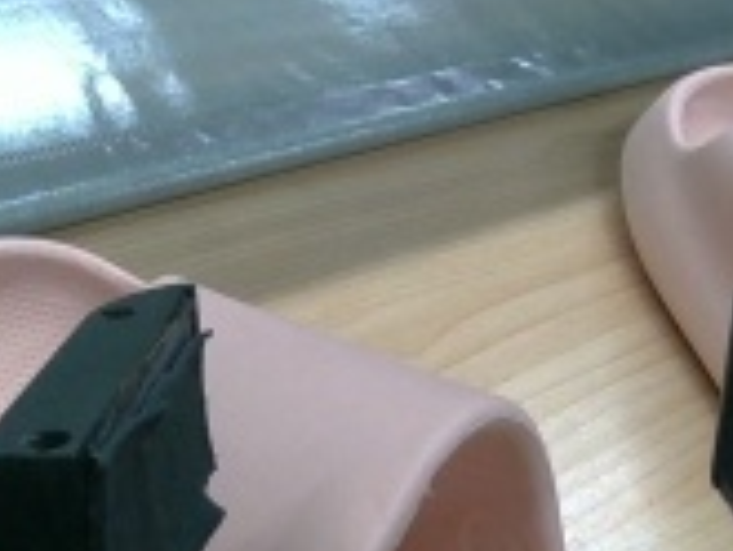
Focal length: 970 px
Q1. How far off is the spot at pixel 650,291 from whoever took this picture, in mm? Leave out the unit.
A1. 290

Q2. Figure out the depth difference between the spot at pixel 468,304 and the closer spot at pixel 104,277
(in mm) Leave out the unit.
A2. 63

Q3. Are the camera and the spot at pixel 286,19 less than 160 millimetres apart?
A3. no

Q4. How far is the spot at pixel 304,539 away from the spot at pixel 322,264, in mm? Leave out the unit.
A4. 164

Q5. Less than 430 millimetres between the lens and the spot at pixel 442,526?
A5. yes

Q6. What's the depth to the spot at pixel 304,539, in mm? Leave out the unit.
A6. 114

